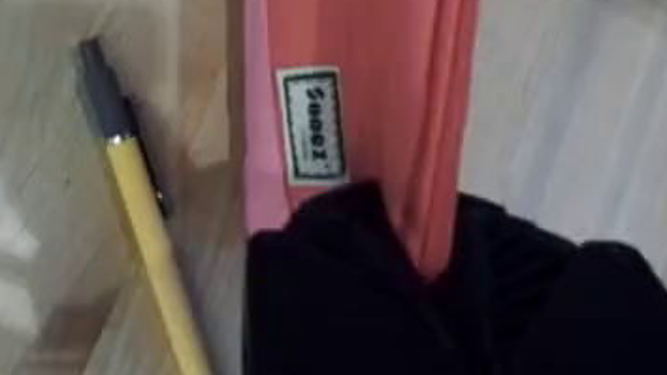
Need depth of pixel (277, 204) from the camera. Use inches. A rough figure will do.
9 in

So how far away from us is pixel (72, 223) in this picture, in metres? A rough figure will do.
0.22 m

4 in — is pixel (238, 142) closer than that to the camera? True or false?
false

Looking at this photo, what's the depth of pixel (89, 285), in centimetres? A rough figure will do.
22 cm

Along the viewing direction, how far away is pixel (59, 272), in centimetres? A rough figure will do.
21 cm

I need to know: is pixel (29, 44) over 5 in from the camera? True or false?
true

